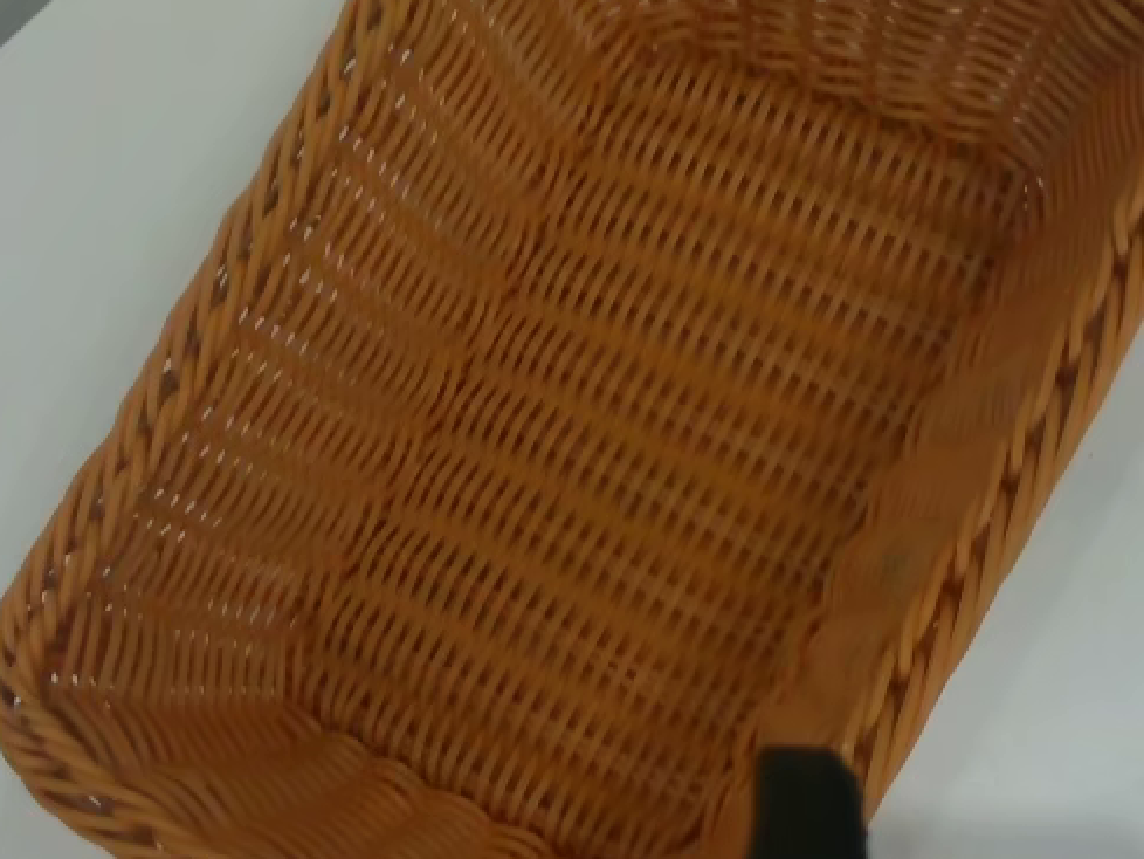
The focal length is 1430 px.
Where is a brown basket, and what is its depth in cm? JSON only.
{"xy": [602, 422], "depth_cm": 40.6}
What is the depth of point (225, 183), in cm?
46.5
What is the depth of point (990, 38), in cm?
37.6
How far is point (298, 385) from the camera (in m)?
0.38
